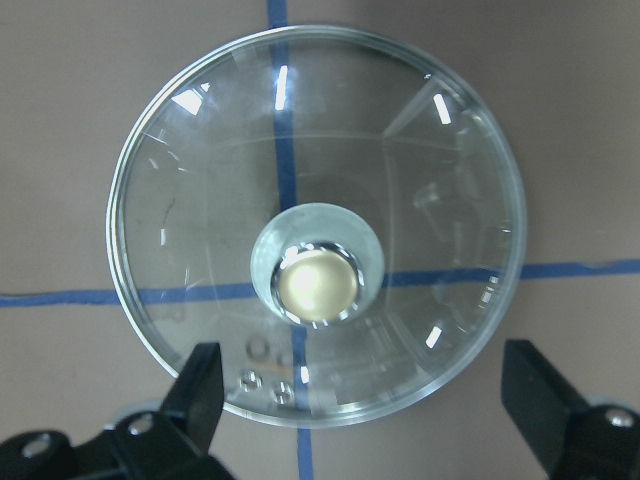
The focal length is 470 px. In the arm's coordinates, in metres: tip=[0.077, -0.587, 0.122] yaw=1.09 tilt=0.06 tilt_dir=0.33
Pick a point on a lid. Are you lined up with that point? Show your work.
Lid: at (316, 212)
Spot straight below the gripper: (351, 292)
Gap right in the image ≈ -0.015 m
Gap up in the image ≈ 0.033 m
Image right, in the arm's axes = (cos(yaw), sin(yaw)) = (cos(1.09), sin(1.09)) = (0.462, 0.887)
Image up, in the arm's axes = (-sin(yaw), cos(yaw)) = (-0.887, 0.462)
Move = gap right × image right + gap up × image up = -0.015 × (0.462, 0.887) + 0.033 × (-0.887, 0.462) = (-0.036, 0.002) m
Target = tip + move = (0.077, -0.587) + (-0.036, 0.002) = (0.041, -0.585) m
Length of the move = √((-0.036)² + 0.002²) = 0.036 m
Lined up (within 0.02 m)? 0.036 ≥ 0.02, so no
